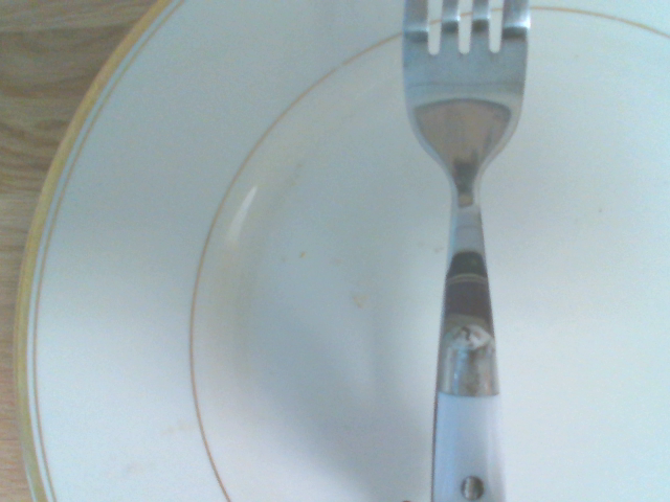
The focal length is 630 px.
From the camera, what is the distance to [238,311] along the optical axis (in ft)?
0.559

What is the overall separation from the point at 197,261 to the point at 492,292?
79 mm

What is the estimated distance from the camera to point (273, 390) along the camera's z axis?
169 mm

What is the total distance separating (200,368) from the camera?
6.46 inches

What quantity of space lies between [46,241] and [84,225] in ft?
0.033

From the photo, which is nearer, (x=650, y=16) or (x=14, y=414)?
(x=650, y=16)

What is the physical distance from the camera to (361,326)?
17.2 cm

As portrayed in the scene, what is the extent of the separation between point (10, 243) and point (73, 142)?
4.5 centimetres

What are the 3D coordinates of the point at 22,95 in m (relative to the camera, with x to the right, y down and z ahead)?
(-0.095, -0.045, 0.194)

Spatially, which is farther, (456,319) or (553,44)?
(553,44)

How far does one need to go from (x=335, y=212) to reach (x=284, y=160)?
0.066 ft

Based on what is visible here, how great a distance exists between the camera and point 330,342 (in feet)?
0.562

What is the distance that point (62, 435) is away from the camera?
0.157 meters

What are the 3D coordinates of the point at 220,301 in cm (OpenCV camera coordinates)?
(-3.1, 1.5, 16.9)

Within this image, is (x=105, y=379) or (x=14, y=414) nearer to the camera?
(x=105, y=379)

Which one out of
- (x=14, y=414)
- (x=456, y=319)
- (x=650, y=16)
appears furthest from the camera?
(x=14, y=414)

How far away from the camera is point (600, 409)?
0.163 meters

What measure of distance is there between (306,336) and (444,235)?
0.046 metres

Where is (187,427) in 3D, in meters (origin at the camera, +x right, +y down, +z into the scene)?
(-0.037, 0.046, 0.160)

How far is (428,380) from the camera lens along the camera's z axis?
6.68 inches

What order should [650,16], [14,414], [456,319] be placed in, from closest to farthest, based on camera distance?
1. [456,319]
2. [650,16]
3. [14,414]

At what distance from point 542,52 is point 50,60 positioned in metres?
0.143

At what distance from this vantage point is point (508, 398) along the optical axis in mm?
165
